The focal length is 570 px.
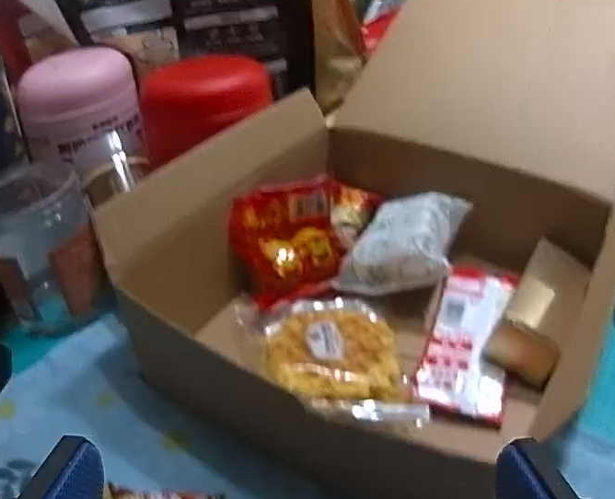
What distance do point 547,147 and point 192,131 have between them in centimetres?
25.5

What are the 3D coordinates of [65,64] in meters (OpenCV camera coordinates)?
(-0.205, -0.161, 0.436)

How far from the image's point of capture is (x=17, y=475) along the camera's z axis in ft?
0.965

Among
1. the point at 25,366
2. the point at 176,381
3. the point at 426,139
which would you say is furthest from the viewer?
the point at 426,139

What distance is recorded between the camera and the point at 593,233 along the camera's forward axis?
0.365 m

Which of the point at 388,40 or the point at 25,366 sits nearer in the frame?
the point at 25,366

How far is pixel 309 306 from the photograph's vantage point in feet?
1.253

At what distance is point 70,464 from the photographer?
0.316 feet

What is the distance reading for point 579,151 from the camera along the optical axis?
14.61 inches

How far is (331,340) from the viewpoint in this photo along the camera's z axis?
33.2 centimetres

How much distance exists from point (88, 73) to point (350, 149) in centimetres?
22.7

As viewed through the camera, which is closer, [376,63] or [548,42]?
[548,42]

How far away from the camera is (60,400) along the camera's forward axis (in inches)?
13.58

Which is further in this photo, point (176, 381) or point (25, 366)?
point (25, 366)

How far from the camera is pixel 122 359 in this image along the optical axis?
0.374m

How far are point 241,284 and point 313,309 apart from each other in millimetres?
70

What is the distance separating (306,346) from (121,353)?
139mm

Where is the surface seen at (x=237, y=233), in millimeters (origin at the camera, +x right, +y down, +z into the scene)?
(-48, -11, 394)

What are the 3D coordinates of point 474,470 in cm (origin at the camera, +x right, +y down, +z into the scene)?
(6.7, 8.7, 20.5)

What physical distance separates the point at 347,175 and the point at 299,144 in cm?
6.0

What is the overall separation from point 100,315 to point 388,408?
0.233 meters

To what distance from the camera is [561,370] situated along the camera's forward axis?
0.229 m

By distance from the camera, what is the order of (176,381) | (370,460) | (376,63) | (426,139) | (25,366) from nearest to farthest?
(370,460)
(176,381)
(25,366)
(426,139)
(376,63)
